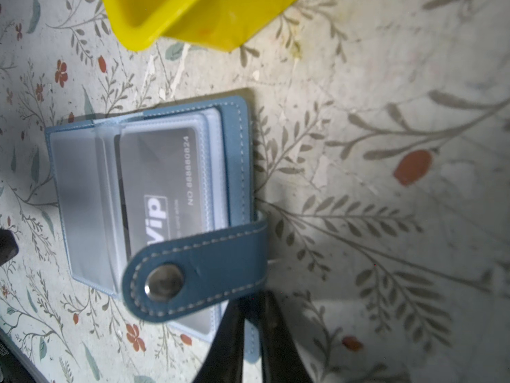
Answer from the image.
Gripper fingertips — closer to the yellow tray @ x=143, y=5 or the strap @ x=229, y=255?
The strap.

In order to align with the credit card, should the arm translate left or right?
Left.

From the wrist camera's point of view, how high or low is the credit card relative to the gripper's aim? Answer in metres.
Up: 0.028 meters.

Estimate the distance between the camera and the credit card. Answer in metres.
0.106 meters.

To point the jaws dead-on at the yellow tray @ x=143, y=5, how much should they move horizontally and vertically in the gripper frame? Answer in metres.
Left: 0.032 meters, then up: 0.099 meters.

